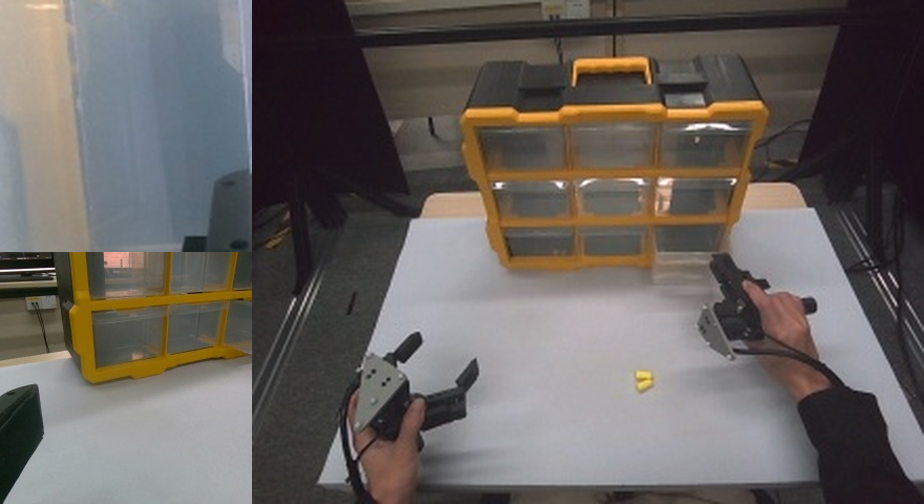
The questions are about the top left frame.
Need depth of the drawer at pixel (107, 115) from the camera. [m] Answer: About 0.174 m.
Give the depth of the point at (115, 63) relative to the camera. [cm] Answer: The depth is 17.3 cm.
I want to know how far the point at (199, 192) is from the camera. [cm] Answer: Depth: 16.3 cm.
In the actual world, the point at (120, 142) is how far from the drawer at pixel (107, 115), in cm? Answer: Estimated: 1.0 cm.
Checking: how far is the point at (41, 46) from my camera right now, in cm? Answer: About 17.1 cm from the camera.
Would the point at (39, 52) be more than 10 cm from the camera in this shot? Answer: Yes.
